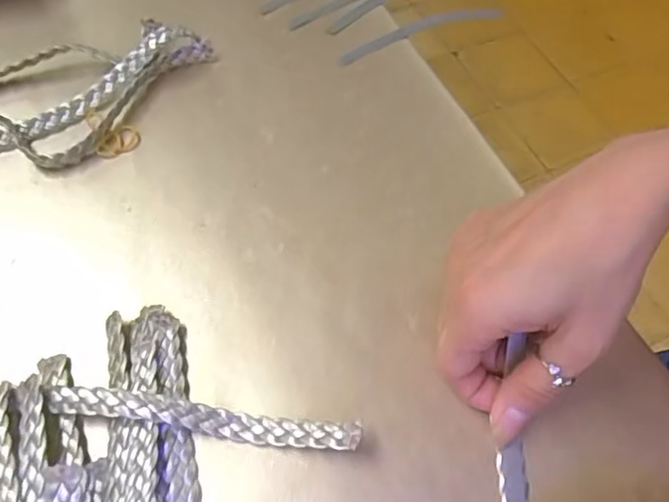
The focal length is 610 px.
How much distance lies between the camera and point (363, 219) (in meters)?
0.34

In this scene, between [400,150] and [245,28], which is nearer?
[400,150]

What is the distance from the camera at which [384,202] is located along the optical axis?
1.134 ft

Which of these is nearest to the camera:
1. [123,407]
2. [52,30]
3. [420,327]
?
[123,407]

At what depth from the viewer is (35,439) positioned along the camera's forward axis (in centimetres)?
26.3

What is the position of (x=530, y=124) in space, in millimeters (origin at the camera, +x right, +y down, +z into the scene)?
(434, -280, 1331)

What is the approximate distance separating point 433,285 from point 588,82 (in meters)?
1.31

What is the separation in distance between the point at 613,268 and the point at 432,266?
102 millimetres

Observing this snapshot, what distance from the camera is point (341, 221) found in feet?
1.11

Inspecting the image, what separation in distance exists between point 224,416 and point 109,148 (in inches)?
6.91

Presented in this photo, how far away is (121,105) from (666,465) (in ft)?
1.13

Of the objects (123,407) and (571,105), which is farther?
(571,105)

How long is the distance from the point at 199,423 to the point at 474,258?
14.2cm

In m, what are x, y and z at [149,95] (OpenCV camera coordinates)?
(-0.117, -0.098, 0.382)

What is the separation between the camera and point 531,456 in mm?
278

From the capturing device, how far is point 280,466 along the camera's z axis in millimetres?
274

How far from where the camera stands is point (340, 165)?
14.02 inches

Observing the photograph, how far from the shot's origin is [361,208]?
0.34 m

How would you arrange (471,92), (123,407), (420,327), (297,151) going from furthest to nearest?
1. (471,92)
2. (297,151)
3. (420,327)
4. (123,407)

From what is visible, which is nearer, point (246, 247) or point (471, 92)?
point (246, 247)

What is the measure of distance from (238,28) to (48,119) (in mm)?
137

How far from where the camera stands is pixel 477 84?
1.37m

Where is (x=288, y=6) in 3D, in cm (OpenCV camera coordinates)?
(-3.2, -17.1, 42.0)
